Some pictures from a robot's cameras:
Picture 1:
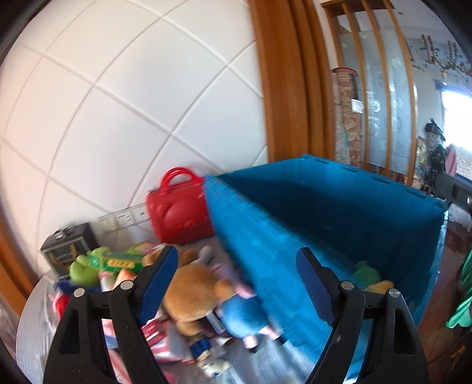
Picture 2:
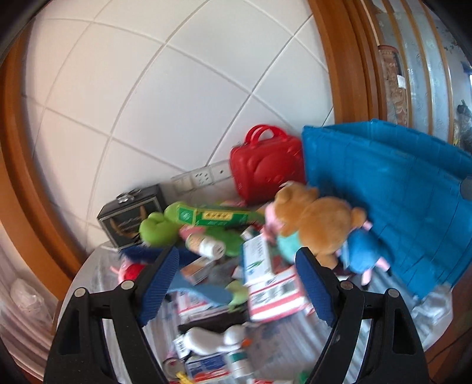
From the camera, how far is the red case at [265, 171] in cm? 63.9
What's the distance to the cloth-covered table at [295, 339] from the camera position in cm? 27.1
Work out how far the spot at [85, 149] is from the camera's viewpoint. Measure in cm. 52.5
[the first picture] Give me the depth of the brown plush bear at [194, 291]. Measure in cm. 28.3
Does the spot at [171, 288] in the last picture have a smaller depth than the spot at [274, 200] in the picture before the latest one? Yes.
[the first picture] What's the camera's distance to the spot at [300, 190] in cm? 68.2
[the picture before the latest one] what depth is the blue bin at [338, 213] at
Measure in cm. 53.5
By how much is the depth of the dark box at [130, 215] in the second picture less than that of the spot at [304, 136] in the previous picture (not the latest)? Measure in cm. 23.5
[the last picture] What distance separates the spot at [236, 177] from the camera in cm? 69.8
